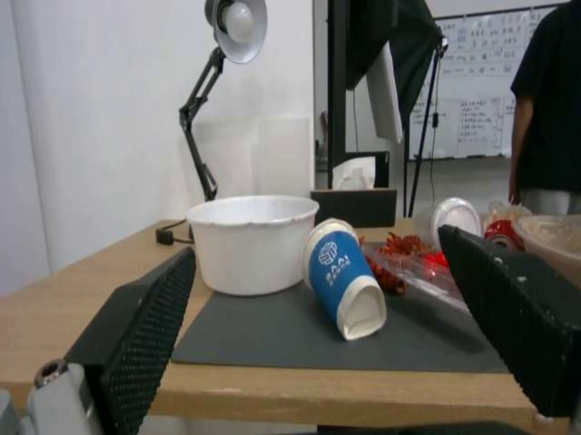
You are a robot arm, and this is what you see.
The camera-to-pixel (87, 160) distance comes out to 0.926 m.
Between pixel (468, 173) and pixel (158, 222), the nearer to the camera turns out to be pixel (158, 222).
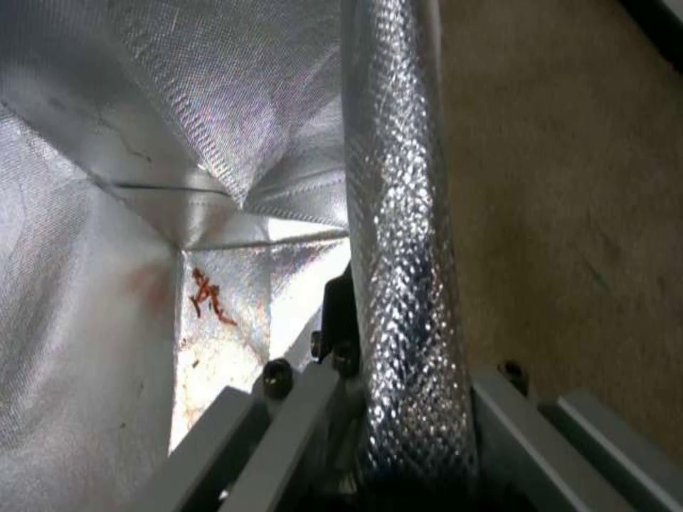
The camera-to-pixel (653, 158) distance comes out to 0.623 m.
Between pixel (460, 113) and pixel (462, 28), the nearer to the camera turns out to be pixel (460, 113).
